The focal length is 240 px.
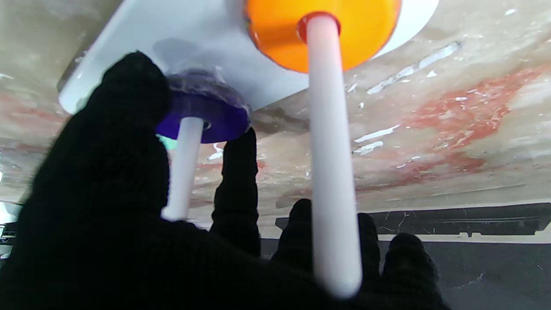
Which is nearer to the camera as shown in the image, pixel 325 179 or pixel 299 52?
pixel 325 179

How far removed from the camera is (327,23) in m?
0.074

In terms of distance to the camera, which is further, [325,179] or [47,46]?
[47,46]

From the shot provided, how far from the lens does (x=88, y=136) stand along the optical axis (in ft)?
0.208

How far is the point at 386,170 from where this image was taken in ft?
1.045

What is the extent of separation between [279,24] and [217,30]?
0.039 meters

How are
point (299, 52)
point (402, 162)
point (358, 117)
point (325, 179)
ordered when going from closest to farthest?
point (325, 179) → point (299, 52) → point (358, 117) → point (402, 162)

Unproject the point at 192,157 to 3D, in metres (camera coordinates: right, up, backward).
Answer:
(-0.040, -0.001, -0.116)

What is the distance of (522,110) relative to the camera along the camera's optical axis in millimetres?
179

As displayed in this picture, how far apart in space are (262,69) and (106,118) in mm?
80

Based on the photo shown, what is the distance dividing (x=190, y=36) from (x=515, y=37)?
156 mm

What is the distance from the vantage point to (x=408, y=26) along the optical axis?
0.102m

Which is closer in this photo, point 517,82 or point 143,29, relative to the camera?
point 143,29

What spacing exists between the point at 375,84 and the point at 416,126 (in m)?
0.081

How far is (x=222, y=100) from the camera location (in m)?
0.116

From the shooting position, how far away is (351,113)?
0.183 meters

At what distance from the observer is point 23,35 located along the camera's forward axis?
4.35 inches

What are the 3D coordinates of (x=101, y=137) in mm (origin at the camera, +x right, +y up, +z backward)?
(-46, 5, -64)

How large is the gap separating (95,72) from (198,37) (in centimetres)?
6.8

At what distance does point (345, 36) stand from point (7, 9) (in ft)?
0.455

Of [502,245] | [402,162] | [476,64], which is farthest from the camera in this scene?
[502,245]

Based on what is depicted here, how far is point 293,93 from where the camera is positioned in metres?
0.146

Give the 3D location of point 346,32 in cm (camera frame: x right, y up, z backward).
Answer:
(2.4, 4.1, -8.0)
